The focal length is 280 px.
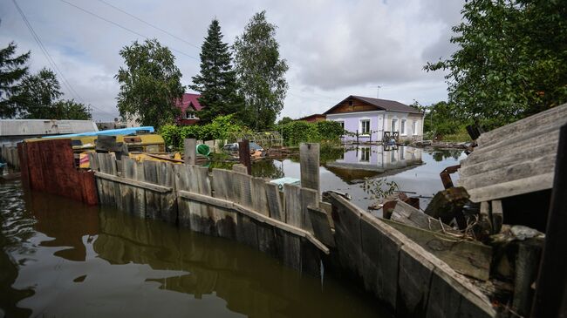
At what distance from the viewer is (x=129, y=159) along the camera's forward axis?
6.57 metres

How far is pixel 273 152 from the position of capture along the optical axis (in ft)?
67.5

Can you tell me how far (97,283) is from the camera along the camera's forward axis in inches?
150

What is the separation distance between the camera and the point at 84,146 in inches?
426

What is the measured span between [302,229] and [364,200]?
4069mm

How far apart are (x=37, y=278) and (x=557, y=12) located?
31.5ft

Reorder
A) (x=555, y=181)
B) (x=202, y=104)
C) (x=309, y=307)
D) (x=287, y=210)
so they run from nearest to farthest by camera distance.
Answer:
(x=555, y=181)
(x=309, y=307)
(x=287, y=210)
(x=202, y=104)

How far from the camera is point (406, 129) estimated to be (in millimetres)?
36906

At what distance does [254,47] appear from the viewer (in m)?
32.8

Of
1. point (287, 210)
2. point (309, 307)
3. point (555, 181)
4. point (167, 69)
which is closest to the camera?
point (555, 181)

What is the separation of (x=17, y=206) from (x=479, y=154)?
1123cm

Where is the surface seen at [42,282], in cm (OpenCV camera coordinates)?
(-333, 171, 382)

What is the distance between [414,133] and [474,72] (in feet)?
118

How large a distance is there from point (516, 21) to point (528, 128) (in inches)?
155

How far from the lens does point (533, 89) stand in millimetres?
5273

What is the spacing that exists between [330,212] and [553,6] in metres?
5.65

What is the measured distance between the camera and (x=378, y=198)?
24.6 ft

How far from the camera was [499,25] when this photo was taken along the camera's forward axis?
584 cm

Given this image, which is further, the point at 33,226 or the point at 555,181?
the point at 33,226

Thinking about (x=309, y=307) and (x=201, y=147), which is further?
(x=201, y=147)

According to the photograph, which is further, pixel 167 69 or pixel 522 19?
pixel 167 69

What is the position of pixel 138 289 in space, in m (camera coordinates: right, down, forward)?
(-1.93, 1.74, 3.68)

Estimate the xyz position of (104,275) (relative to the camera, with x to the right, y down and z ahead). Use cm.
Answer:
(-262, 171, 405)
